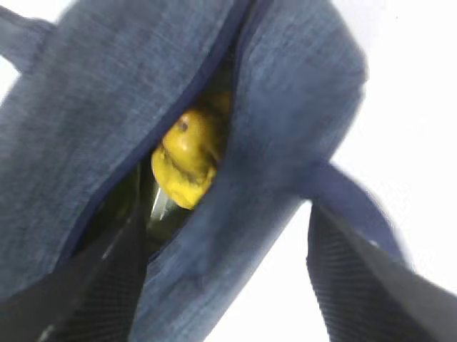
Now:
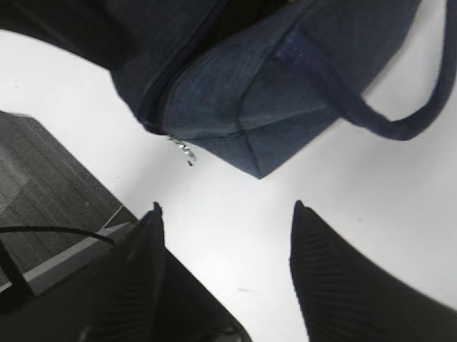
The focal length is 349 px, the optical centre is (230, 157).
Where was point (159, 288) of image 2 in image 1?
on the gripper
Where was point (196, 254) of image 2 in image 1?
out of view
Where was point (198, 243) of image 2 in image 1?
out of view
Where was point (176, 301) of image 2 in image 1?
out of view
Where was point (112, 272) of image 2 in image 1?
on the gripper
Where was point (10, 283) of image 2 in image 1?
out of view
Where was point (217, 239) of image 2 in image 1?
out of view
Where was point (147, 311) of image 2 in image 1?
on the gripper
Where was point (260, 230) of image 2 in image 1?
out of view
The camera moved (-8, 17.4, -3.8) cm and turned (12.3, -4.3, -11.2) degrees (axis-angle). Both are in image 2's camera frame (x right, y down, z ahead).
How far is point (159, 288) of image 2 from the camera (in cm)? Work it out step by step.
Match in image 1: it moves with the camera, so can't triangulate
Estimated depth ≈ 11.4 cm
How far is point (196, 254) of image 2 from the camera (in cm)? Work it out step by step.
Match in image 1: out of view, so can't triangulate
Estimated depth ≈ 34.2 cm
